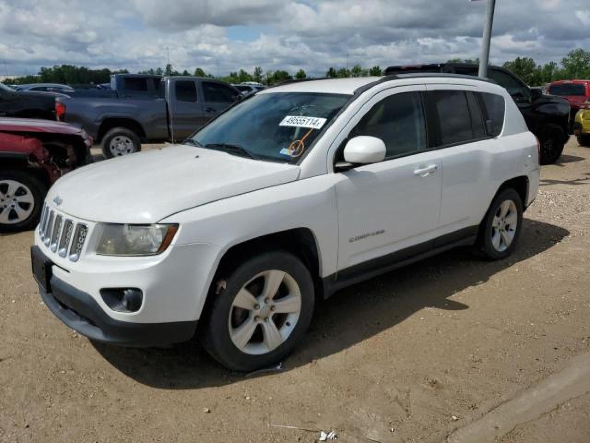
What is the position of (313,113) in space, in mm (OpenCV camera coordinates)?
(135, -779, 3852)

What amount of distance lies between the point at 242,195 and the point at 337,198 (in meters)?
0.70

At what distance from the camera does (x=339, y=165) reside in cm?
356

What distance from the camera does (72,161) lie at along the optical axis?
23.0ft

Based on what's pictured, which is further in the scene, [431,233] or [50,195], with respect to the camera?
[431,233]

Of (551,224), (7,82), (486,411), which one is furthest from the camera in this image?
(7,82)

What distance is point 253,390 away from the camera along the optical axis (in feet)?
10.4

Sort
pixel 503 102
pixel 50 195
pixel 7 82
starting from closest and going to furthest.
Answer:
1. pixel 50 195
2. pixel 503 102
3. pixel 7 82

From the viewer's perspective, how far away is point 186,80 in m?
11.9

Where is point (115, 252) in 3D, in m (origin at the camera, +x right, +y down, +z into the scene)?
(-0.97, 0.17, 2.89)

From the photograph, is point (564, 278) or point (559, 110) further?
point (559, 110)

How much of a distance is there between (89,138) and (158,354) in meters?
4.69

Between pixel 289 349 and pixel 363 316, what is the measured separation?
911mm

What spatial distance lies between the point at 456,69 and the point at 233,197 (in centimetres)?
743

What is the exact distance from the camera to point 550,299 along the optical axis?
4551 millimetres

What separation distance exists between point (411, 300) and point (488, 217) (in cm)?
123

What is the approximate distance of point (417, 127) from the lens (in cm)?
426

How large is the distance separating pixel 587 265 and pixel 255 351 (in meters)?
3.79

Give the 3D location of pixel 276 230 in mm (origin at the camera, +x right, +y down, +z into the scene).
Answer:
(-109, 51, 3203)

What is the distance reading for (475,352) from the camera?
3.64 meters

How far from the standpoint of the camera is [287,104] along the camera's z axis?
4.14 metres

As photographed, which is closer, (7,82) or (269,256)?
(269,256)

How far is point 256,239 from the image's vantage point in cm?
324
